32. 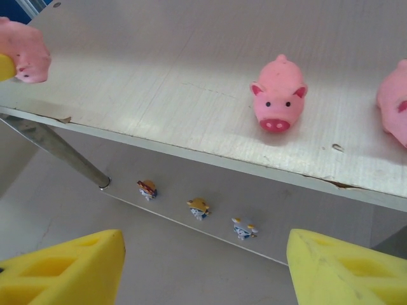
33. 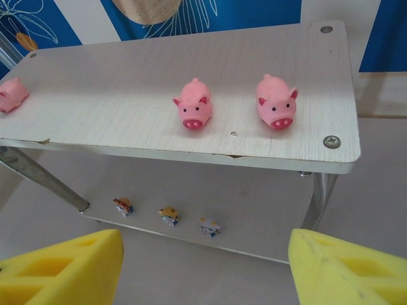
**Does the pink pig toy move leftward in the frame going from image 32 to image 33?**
yes

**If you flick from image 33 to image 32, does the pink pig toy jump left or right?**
right

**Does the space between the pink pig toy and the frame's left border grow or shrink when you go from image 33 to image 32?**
grow

